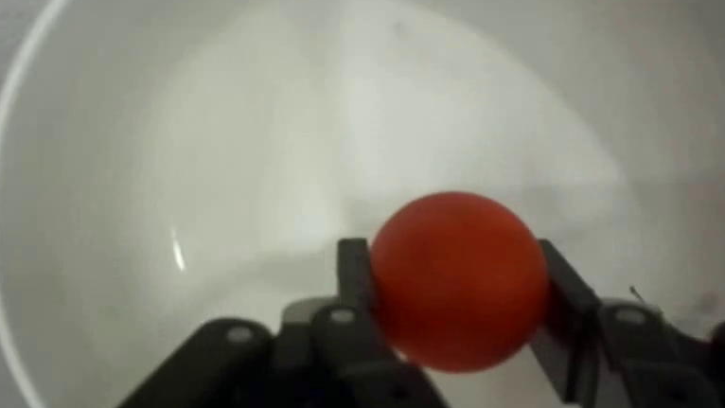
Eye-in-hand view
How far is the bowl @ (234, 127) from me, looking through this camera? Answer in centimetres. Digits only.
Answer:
19.9
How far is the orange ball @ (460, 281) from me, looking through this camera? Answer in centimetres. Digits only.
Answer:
14.8
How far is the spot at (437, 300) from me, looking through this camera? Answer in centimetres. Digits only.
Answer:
14.8
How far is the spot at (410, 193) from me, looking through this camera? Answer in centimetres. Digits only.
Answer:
21.0
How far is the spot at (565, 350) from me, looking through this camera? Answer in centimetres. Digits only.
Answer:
14.2
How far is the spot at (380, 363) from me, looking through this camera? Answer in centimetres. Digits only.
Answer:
10.6
